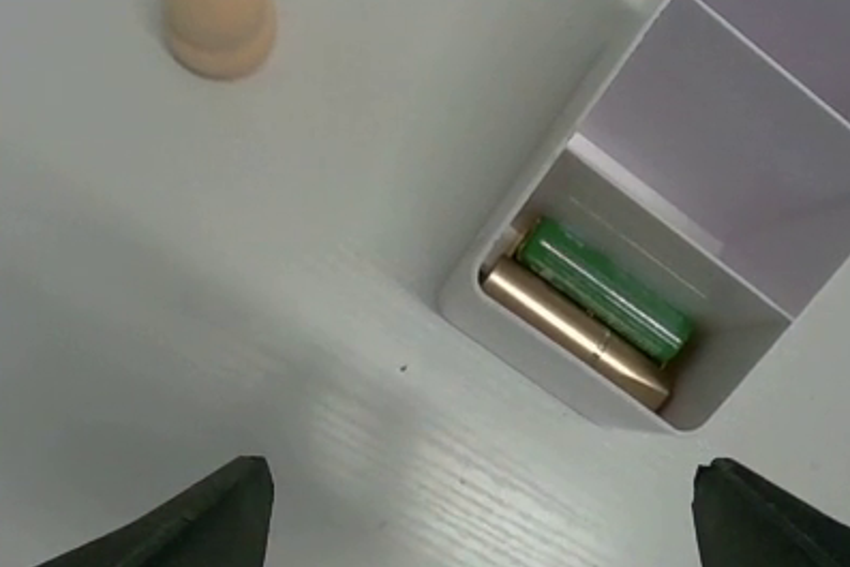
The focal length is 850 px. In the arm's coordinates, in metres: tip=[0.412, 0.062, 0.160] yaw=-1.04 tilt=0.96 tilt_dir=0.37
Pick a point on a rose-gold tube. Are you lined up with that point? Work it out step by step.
Rose-gold tube: at (512, 285)
Spot straight below the gripper: (380, 452)
Gap right in the image ~ 0.042 m
Gap up in the image ~ 0.059 m
Image right, in the arm's axes = (cos(yaw), sin(yaw)) = (cos(-1.04), sin(-1.04)) = (0.506, -0.862)
Image up, in the arm's axes = (-sin(yaw), cos(yaw)) = (0.862, 0.506)
Move = gap right * image right + gap up * image up = 0.042 * (0.506, -0.862) + 0.059 * (0.862, 0.506) = (0.072, -0.006) m
Goal = tip + move = (0.412, 0.062) + (0.072, -0.006) = (0.484, 0.056) m
Distance to move = sqrt(0.072**2 + (-0.006)**2) = 0.072 m
Lined up (within 0.02 m)? 0.072 >= 0.02, so no
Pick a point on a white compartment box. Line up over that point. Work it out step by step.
White compartment box: at (821, 50)
Spot straight below the gripper: (380, 452)
Gap right in the image ~ 0.144 m
Gap up in the image ~ 0.139 m
Image right, in the arm's axes = (cos(yaw), sin(yaw)) = (cos(-1.04), sin(-1.04)) = (0.506, -0.862)
Image up, in the arm's axes = (-sin(yaw), cos(yaw)) = (0.862, 0.506)
Move = gap right * image right + gap up * image up = 0.144 * (0.506, -0.862) + 0.139 * (0.862, 0.506) = (0.193, -0.054) m
Goal = tip + move = (0.412, 0.062) + (0.193, -0.054) = (0.605, 0.008) m
Distance to move = sqrt(0.193**2 + (-0.054)**2) = 0.200 m
Lined up before the move (within 0.02 m)? 0.200 >= 0.02, so no
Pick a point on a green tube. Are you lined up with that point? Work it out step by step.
Green tube: at (551, 253)
Spot straight below the gripper: (380, 452)
Gap right in the image ~ 0.056 m
Gap up in the image ~ 0.070 m
Image right, in the arm's axes = (cos(yaw), sin(yaw)) = (cos(-1.04), sin(-1.04)) = (0.506, -0.862)
Image up, in the arm's axes = (-sin(yaw), cos(yaw)) = (0.862, 0.506)
Move = gap right * image right + gap up * image up = 0.056 * (0.506, -0.862) + 0.070 * (0.862, 0.506) = (0.089, -0.013) m
Goal = tip + move = (0.412, 0.062) + (0.089, -0.013) = (0.501, 0.049) m
Distance to move = sqrt(0.089**2 + (-0.013)**2) = 0.090 m
Lined up (within 0.02 m)? 0.090 >= 0.02, so no
